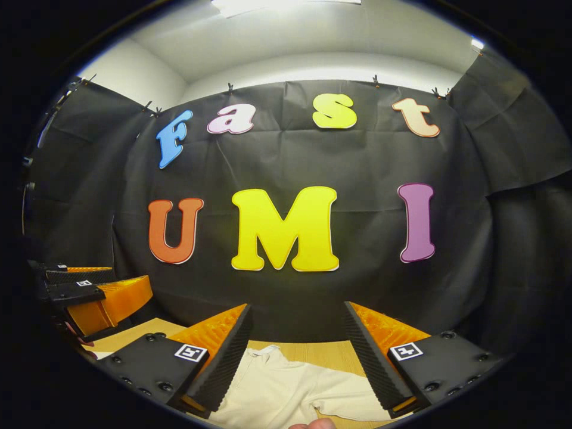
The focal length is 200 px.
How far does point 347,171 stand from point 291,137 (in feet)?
0.974

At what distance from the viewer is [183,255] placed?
68.3cm

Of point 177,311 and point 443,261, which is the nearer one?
point 443,261

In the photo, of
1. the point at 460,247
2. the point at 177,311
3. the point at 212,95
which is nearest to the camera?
the point at 460,247

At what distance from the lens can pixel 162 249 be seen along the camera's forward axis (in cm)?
70.6

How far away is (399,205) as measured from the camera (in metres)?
0.610

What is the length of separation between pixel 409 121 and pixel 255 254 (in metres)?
0.980

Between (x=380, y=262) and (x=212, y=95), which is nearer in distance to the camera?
(x=380, y=262)

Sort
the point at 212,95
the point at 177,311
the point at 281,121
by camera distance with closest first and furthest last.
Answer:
the point at 177,311 < the point at 281,121 < the point at 212,95

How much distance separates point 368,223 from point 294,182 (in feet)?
1.032

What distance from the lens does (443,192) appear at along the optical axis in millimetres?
586

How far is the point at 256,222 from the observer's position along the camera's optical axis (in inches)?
26.36

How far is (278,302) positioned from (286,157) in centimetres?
62.4

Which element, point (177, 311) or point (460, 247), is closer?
point (460, 247)

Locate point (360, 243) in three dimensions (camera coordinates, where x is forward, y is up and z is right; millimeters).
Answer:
(598, -109, 249)

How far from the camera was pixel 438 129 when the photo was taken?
2.105ft

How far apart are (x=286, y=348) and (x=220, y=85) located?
171.0 cm

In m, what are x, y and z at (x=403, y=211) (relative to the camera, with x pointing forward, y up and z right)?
(0.602, 0.016, 0.423)

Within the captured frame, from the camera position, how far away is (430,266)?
54.2cm

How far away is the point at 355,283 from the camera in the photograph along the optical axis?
0.573 metres

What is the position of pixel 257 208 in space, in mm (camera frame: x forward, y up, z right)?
(681, 26, -102)

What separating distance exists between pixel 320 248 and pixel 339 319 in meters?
0.309

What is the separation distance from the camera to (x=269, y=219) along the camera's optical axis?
66.5cm
